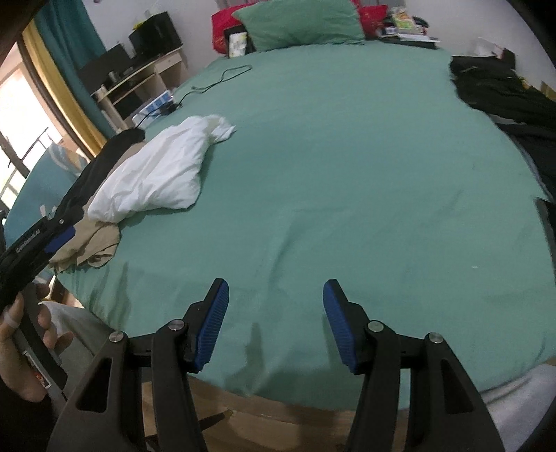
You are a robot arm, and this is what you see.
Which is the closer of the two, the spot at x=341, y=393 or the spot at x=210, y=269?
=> The spot at x=341, y=393
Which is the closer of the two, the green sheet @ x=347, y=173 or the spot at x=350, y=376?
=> The spot at x=350, y=376
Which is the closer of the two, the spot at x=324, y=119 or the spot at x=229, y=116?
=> The spot at x=324, y=119
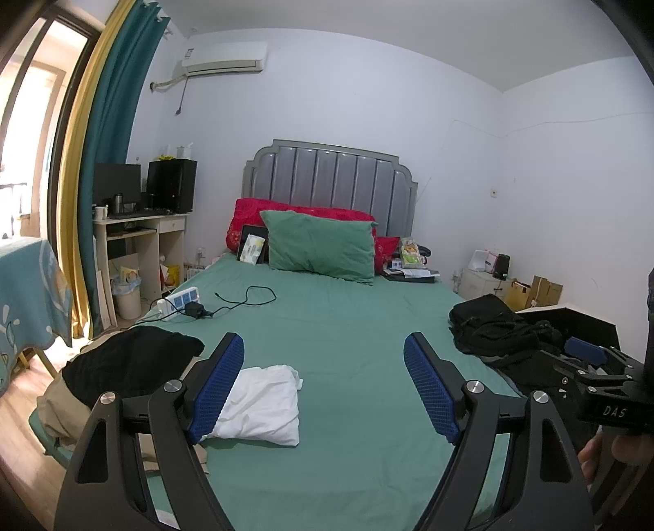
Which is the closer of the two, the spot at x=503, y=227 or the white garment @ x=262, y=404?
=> The white garment @ x=262, y=404
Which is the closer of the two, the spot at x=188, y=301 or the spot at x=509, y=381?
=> The spot at x=509, y=381
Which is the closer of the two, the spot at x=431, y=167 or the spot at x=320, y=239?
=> The spot at x=320, y=239
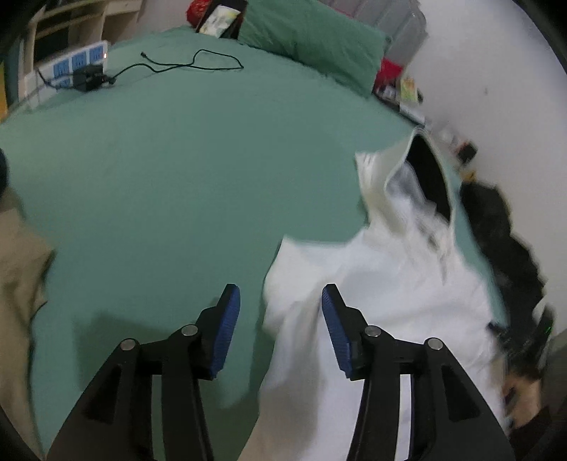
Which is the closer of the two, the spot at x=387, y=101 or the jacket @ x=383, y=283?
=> The jacket @ x=383, y=283
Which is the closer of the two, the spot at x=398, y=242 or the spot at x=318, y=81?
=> The spot at x=398, y=242
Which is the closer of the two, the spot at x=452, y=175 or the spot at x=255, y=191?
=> The spot at x=255, y=191
